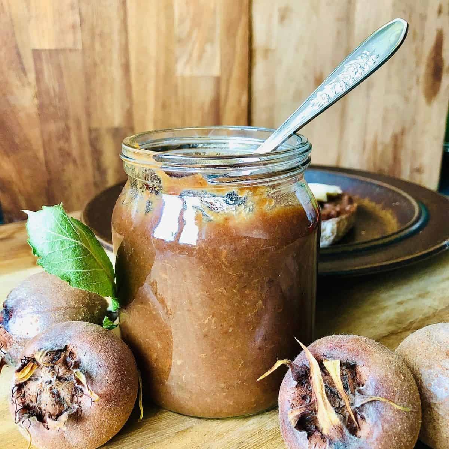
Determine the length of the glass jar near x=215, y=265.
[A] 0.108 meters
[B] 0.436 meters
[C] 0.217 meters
[A] 0.108 meters

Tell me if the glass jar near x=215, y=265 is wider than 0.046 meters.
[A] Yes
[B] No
[A] Yes

